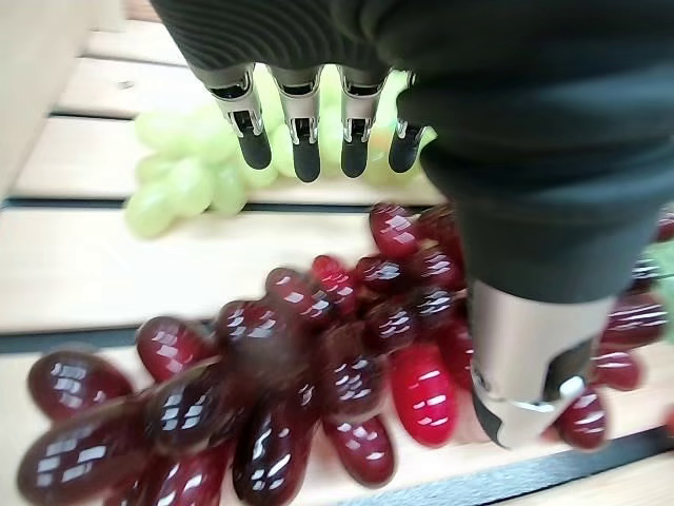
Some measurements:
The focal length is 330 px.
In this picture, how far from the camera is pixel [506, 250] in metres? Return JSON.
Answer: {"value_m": 0.065}
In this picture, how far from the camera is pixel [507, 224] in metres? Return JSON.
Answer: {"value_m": 0.060}
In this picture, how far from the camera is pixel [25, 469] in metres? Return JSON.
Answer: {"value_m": 0.091}
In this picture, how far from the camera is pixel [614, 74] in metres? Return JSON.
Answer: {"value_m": 0.042}
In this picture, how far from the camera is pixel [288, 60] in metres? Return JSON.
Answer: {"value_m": 0.078}
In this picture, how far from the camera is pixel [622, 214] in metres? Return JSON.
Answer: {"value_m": 0.052}
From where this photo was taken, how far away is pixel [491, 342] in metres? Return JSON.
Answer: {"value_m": 0.081}
